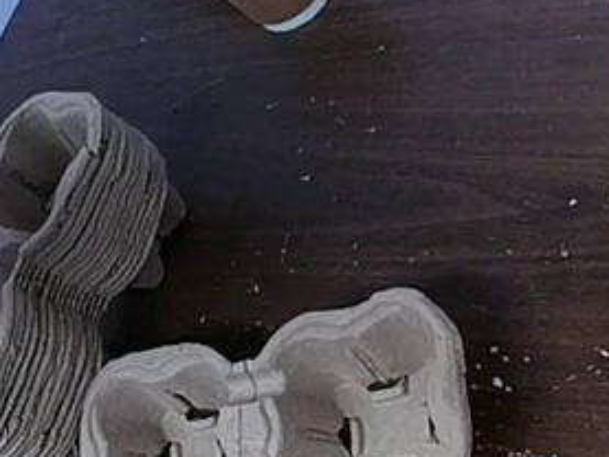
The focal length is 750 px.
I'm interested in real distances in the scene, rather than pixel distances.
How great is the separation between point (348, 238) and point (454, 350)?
124mm

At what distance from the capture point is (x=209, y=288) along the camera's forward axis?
44.0 centimetres

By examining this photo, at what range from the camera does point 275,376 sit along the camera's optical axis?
1.121ft

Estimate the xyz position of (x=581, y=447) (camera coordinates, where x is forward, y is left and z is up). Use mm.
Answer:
(289, -114, -93)

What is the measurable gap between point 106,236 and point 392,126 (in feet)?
0.56

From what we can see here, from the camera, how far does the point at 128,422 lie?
0.39 metres

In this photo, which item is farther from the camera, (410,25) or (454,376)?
(410,25)

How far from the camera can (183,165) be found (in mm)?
500

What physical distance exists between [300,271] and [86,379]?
0.13 meters

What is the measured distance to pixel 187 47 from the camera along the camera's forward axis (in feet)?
1.83

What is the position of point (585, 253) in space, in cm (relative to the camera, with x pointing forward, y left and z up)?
(32.2, -12.7, -1.3)

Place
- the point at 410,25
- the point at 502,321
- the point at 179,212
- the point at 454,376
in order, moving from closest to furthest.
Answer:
the point at 454,376, the point at 502,321, the point at 410,25, the point at 179,212

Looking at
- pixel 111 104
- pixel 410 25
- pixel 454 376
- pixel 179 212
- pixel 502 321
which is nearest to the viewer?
pixel 454 376

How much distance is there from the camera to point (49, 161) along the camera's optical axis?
44.3cm

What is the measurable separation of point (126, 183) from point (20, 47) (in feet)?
1.38

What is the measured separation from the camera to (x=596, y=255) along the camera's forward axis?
31.8cm

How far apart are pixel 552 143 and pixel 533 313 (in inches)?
3.43

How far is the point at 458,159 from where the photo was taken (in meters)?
0.38

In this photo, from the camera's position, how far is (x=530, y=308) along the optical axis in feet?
1.07

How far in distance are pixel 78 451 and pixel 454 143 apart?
0.28 m

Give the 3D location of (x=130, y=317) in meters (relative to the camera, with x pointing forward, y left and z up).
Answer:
(0.468, 0.110, -0.058)

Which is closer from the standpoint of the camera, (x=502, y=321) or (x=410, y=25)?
(x=502, y=321)
